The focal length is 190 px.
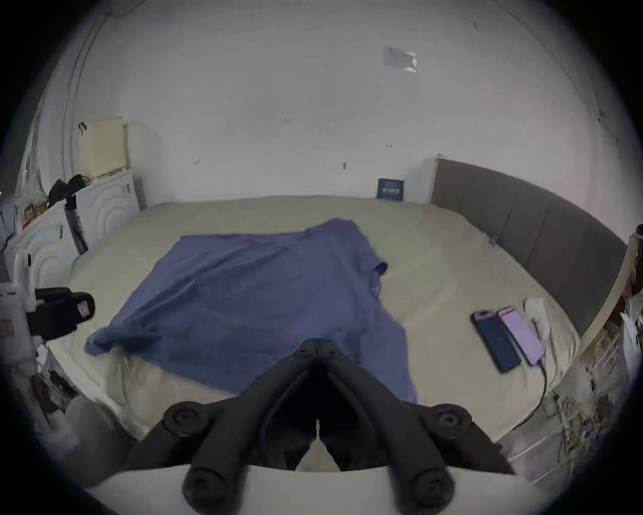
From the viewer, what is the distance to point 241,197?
3.721ft

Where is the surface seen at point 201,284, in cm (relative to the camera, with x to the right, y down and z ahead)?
(-25.8, 5.6, 35.4)

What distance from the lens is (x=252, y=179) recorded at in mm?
1080

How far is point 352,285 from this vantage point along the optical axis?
0.376m

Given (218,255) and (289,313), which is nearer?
(289,313)

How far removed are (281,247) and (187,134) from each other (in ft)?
3.910

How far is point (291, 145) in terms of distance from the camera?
0.985 metres

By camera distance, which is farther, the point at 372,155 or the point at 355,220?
the point at 372,155

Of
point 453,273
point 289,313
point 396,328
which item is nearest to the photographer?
point 396,328

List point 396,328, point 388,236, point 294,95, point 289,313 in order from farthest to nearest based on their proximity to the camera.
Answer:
point 294,95, point 388,236, point 289,313, point 396,328

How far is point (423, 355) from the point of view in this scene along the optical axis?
25.2 cm

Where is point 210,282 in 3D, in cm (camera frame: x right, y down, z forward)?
(-23.9, 5.3, 36.3)

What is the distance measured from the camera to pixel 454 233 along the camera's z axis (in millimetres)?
605

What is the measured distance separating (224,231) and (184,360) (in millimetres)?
488

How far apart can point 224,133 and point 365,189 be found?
0.966 metres

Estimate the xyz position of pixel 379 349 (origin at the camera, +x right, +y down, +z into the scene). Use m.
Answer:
(0.082, 0.131, 0.245)

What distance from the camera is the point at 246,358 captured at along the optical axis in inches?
9.27

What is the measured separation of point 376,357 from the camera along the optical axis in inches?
9.24

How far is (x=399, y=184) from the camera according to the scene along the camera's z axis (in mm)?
1106

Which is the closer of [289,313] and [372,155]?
[289,313]

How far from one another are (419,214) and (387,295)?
0.626m

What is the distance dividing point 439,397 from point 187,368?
36.5 cm

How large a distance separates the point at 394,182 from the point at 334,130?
49.8cm
